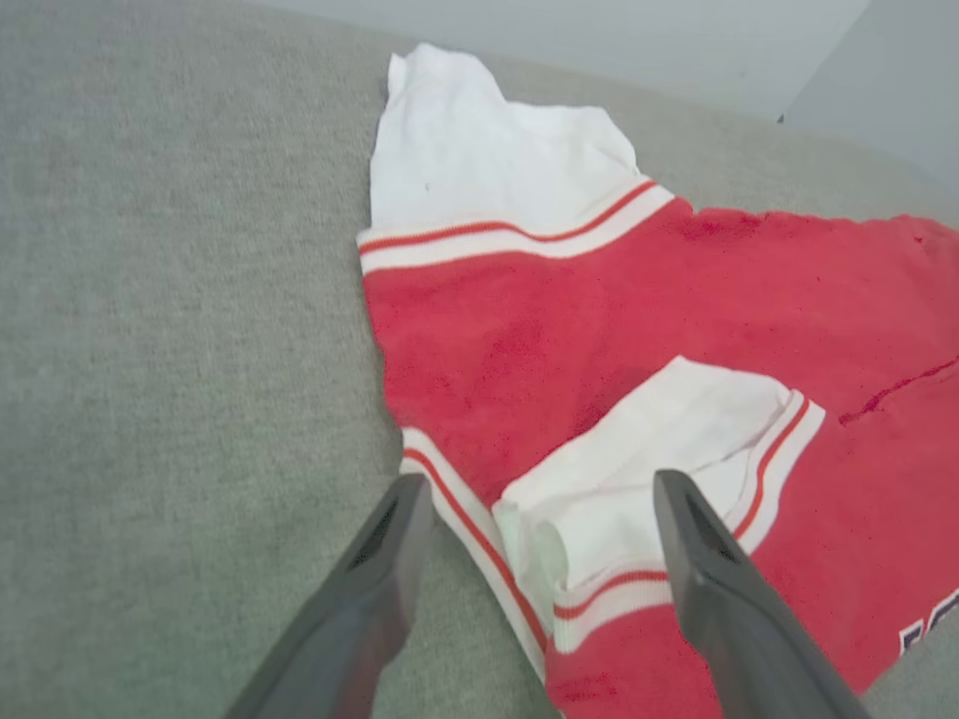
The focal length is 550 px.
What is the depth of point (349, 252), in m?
0.195
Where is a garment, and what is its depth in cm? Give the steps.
Pixel: (628, 335)
Endpoints: (389, 85), (892, 662)
Span in the image = √((892 − 389)² + (662 − 85)²) = 765 px
Actual span ≈ 31.1 cm
Depth = focal length × actual span ÷ span in the image = 550 × 31.1 ÷ 765 = 22.4 cm
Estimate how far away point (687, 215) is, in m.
0.268
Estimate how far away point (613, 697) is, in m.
0.143
